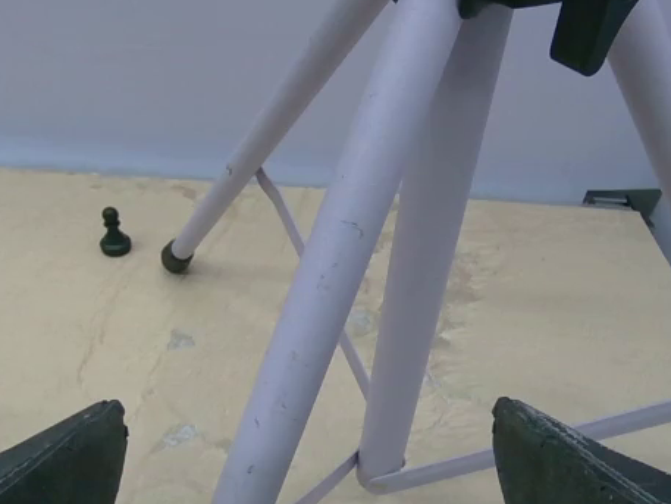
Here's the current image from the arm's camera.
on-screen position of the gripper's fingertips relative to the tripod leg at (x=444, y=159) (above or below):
below
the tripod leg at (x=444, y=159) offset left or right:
3.7 cm to the right
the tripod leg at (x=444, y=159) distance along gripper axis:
6.4 cm
